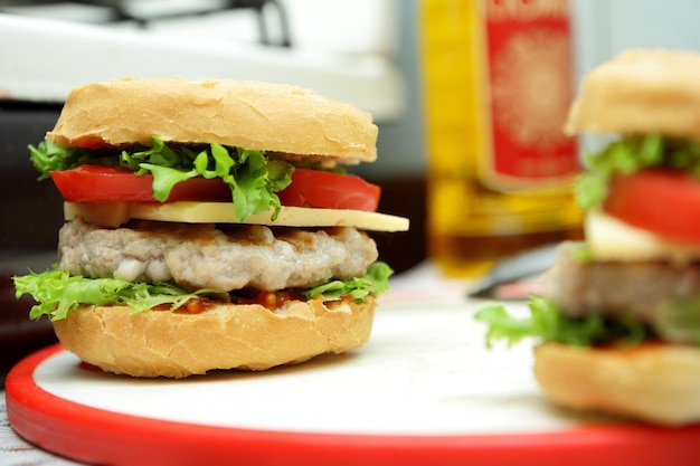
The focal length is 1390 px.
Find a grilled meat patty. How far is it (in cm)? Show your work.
Pixel: (215, 255)
Edges: (60, 250), (376, 257)
Span in pixels = sqrt((376 - 60)**2 + (257 - 250)**2) = 316 px
Real span ~ 9.5 cm
Distance from the camera = focal length * real span / span in pixels = 1390 * 9.5 / 316 = 41.8 cm
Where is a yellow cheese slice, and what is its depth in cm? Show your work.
Pixel: (228, 215)
Edges: (64, 211), (406, 221)
Span in pixels = sqrt((406 - 64)**2 + (221 - 211)**2) = 342 px
Real span ~ 10.5 cm
Distance from the camera = focal length * real span / span in pixels = 1390 * 10.5 / 342 = 42.7 cm
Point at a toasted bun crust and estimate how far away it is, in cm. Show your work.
Pixel: (215, 116)
Edges: (63, 110), (376, 127)
Span in pixels = sqrt((376 - 63)**2 + (127 - 110)**2) = 313 px
Real span ~ 9.2 cm
Distance from the camera = focal length * real span / span in pixels = 1390 * 9.2 / 313 = 40.9 cm
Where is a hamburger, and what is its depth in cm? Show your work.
Pixel: (208, 226)
Edges: (60, 229), (406, 226)
Span in pixels = sqrt((406 - 60)**2 + (229 - 226)**2) = 346 px
Real span ~ 10.3 cm
Distance from the camera = focal length * real span / span in pixels = 1390 * 10.3 / 346 = 41.4 cm
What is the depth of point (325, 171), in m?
0.449
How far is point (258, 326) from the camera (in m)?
0.413
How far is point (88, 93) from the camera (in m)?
0.416
